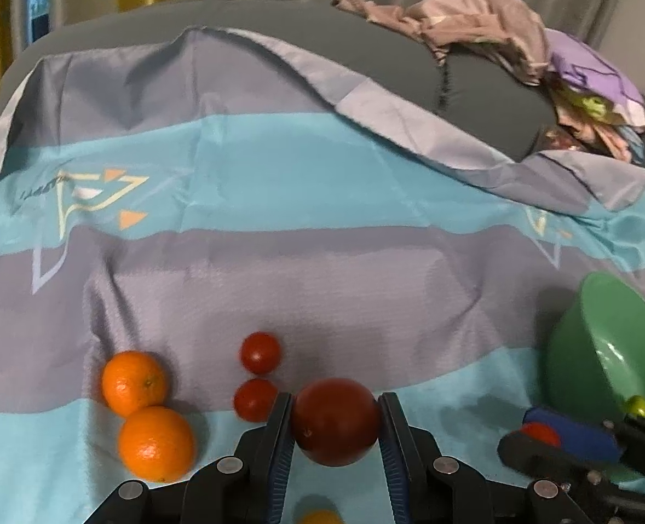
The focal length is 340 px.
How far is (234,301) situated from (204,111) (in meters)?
0.336

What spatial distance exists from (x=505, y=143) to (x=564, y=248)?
241mm

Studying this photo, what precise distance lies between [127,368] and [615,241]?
29.33 inches

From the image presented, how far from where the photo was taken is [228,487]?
64 mm

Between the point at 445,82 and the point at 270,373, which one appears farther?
the point at 445,82

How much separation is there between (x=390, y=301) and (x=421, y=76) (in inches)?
17.03

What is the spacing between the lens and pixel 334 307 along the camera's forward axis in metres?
0.250

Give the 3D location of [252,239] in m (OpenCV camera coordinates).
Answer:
(-0.058, -0.020, 0.280)

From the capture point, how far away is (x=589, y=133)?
52.5 centimetres

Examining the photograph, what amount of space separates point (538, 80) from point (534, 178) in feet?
0.731

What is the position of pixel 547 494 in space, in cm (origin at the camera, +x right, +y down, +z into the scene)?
(5.3, 5.2, 5.1)

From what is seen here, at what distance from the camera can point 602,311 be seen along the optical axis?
0.870 ft

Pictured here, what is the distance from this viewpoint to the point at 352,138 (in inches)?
18.29

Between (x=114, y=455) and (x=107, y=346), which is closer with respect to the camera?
(x=114, y=455)

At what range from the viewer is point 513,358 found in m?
0.215

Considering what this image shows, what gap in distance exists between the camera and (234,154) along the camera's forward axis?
398 mm

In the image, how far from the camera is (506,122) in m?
0.524

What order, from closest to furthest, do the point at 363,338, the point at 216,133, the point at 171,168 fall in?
the point at 363,338 < the point at 171,168 < the point at 216,133

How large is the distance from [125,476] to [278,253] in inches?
7.49

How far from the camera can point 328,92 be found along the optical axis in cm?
43.7

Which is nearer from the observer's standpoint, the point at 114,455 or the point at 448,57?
the point at 114,455

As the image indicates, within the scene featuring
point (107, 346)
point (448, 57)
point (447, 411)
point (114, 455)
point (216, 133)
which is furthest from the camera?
point (448, 57)

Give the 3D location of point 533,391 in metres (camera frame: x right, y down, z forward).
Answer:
(0.160, 0.093, 0.205)
